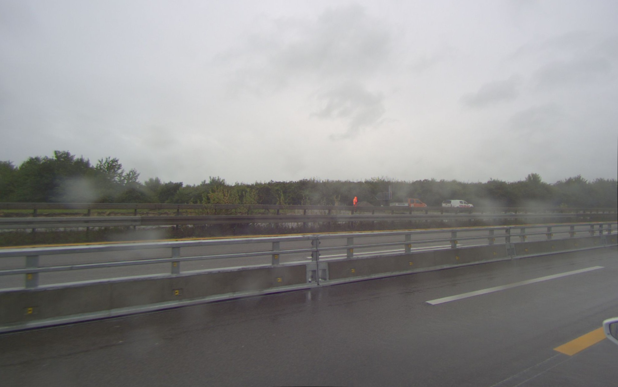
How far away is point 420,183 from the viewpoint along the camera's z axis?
6076 centimetres

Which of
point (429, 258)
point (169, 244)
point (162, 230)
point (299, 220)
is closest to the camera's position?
point (429, 258)

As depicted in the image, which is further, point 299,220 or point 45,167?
point 45,167

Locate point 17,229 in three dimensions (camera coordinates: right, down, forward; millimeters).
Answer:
(-8896, 963, 9589)

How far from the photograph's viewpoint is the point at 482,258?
7.95m

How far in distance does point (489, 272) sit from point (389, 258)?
14.4 feet

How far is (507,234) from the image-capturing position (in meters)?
9.04

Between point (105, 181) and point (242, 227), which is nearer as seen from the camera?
point (242, 227)

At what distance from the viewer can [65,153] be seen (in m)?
47.9

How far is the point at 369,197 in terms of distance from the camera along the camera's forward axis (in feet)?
192

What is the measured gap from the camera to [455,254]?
287 inches

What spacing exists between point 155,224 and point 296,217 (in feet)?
18.0

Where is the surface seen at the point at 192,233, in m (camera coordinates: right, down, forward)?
(-4.32, 1.31, 11.49)

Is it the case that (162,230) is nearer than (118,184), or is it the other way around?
(162,230)

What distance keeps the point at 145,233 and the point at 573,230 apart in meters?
14.1

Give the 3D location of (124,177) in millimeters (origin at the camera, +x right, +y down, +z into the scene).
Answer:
(-27859, -2546, 47143)

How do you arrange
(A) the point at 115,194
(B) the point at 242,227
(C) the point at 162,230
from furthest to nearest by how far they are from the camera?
(A) the point at 115,194 → (B) the point at 242,227 → (C) the point at 162,230

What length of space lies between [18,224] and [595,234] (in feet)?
60.9

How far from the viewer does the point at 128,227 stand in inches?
434

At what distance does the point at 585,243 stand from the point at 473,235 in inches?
237

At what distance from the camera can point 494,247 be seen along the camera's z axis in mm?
8098

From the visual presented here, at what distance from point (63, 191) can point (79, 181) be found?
7.69 feet

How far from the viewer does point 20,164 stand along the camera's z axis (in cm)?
5854
